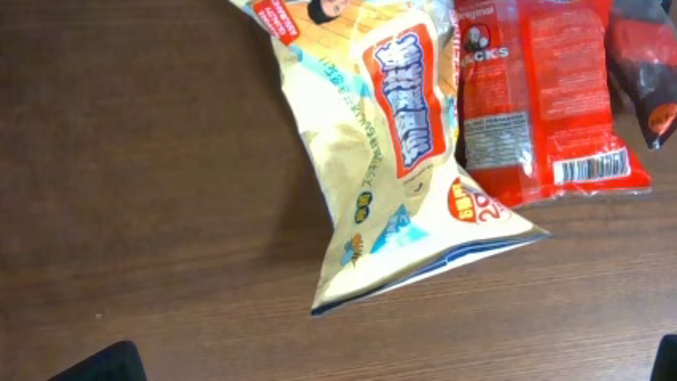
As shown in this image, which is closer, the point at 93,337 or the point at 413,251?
the point at 413,251

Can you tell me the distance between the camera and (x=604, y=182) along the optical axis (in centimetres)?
28.7

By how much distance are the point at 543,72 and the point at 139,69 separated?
24.8 cm

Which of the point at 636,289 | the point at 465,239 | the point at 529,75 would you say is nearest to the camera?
the point at 465,239

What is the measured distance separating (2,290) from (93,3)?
18.2 cm

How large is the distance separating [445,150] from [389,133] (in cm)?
3.7

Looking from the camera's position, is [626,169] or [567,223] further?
[567,223]

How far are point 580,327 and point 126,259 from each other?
0.29m

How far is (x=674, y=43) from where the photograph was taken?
30.1 cm

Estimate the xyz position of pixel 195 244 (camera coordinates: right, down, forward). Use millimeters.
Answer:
(-86, 33, 330)

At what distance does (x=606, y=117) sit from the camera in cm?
27.5

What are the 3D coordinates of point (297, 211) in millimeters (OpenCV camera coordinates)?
(-24, 13, 330)

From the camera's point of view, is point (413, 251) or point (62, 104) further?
point (62, 104)

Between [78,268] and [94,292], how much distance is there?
17 mm

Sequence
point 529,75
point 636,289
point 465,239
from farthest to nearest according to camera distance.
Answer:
point 636,289
point 529,75
point 465,239

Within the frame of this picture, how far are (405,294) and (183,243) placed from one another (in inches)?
5.50

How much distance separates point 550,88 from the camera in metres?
0.29

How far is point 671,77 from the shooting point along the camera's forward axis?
300 mm

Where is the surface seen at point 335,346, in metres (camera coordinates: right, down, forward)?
(-0.001, 0.096, 0.323)

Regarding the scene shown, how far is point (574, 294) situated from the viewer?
1.058 ft

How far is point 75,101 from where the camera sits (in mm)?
338

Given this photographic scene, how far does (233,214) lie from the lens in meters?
0.33

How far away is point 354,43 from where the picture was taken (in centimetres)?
28.7
